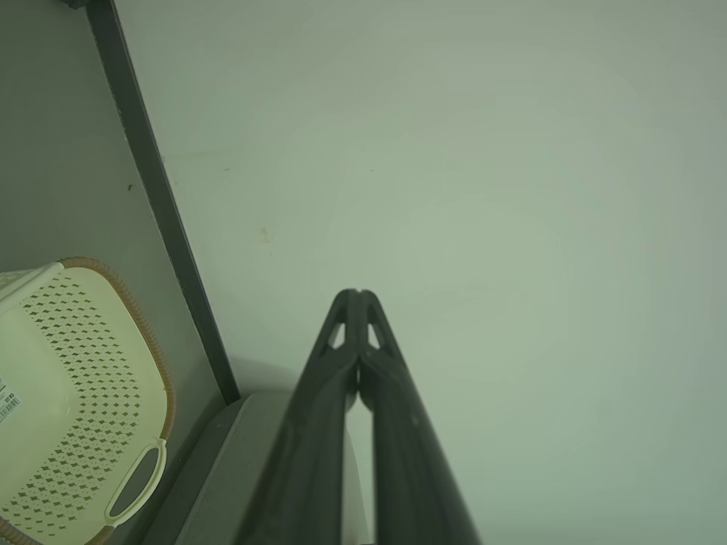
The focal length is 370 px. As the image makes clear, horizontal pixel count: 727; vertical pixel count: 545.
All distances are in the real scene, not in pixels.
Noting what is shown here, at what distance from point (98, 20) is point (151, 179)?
257 mm

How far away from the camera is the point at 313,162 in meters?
0.647

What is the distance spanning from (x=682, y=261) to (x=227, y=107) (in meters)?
0.823

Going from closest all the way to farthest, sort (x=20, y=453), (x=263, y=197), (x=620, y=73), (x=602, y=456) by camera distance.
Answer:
1. (x=20, y=453)
2. (x=620, y=73)
3. (x=263, y=197)
4. (x=602, y=456)

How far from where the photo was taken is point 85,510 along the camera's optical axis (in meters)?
0.403

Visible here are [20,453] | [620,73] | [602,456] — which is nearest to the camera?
[20,453]

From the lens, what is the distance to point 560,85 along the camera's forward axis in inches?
21.56

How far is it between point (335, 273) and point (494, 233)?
11.98 inches

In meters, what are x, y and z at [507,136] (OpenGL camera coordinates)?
(0.228, 0.213, -0.588)

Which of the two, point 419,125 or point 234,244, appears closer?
point 419,125

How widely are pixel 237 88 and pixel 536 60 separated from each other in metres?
0.461

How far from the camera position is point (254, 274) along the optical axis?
756 millimetres

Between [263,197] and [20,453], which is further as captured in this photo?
[263,197]

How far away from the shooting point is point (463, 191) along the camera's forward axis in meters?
0.634

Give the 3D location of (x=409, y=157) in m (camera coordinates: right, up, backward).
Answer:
(0.079, 0.191, -0.625)

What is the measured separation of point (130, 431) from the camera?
19.55 inches

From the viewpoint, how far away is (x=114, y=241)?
61.4 cm

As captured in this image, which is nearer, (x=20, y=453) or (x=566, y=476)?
(x=20, y=453)

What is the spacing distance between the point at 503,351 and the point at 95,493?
0.721 m

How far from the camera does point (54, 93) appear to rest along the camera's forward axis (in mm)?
513

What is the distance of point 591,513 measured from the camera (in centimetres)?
94.6

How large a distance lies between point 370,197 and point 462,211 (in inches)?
6.37

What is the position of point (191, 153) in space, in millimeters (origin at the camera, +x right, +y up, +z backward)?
(-308, 215, -660)
